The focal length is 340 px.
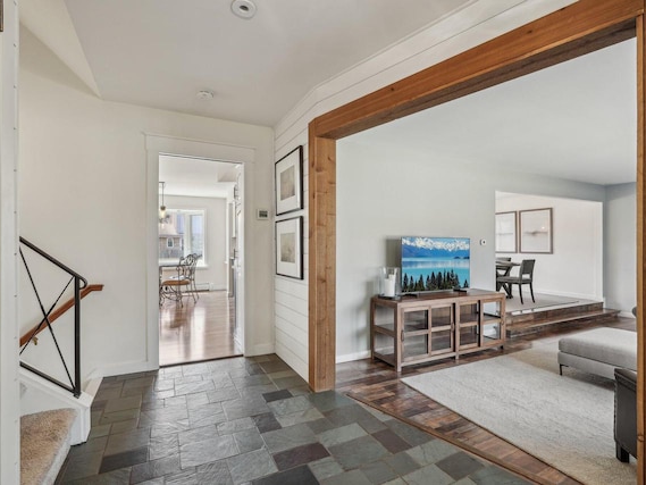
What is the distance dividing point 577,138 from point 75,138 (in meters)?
5.38

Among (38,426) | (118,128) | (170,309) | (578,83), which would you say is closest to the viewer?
(38,426)

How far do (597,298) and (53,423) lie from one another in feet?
28.8

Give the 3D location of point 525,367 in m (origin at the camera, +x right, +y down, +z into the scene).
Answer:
(2.22, 1.37, 3.72)

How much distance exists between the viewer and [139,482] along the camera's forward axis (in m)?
1.87

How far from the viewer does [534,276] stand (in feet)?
27.1

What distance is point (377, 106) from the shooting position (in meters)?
2.41

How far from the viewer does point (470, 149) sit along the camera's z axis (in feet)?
14.6

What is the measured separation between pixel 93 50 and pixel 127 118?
1.01 m

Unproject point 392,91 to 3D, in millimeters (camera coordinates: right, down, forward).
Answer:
(471, -1027, 2300)

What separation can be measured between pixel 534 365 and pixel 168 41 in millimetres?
4643

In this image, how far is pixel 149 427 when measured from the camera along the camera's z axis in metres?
2.41

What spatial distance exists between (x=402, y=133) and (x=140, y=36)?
2.67 metres

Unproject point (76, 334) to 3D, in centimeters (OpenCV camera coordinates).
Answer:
(-169, 63, 232)

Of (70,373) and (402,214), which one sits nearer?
(70,373)

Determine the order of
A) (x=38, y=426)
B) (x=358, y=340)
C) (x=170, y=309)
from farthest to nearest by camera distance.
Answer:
(x=170, y=309)
(x=358, y=340)
(x=38, y=426)

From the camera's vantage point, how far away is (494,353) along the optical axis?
4.18 metres

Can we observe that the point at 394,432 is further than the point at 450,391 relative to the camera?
No

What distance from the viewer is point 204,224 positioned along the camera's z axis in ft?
31.0

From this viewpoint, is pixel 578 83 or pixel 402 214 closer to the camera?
pixel 578 83

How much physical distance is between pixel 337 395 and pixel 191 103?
10.2 feet

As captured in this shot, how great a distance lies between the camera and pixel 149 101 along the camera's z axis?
3339 millimetres

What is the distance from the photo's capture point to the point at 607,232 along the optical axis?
6.95 metres
